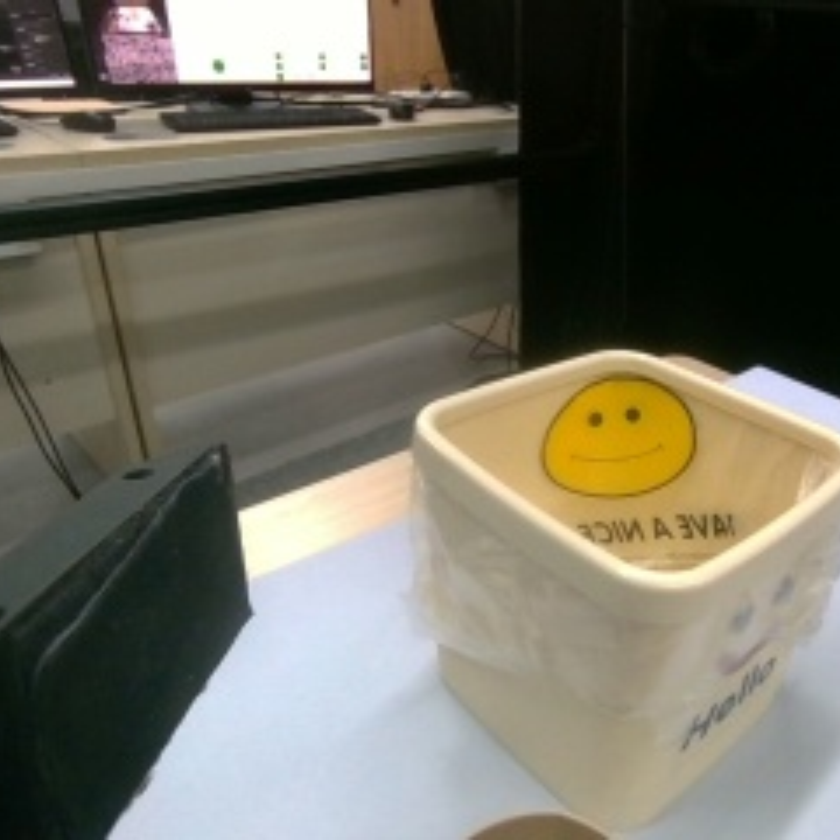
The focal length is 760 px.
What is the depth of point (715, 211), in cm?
147.6
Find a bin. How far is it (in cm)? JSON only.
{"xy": [635, 533], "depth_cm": 43.5}
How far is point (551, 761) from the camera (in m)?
0.334
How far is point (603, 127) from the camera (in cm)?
150.2
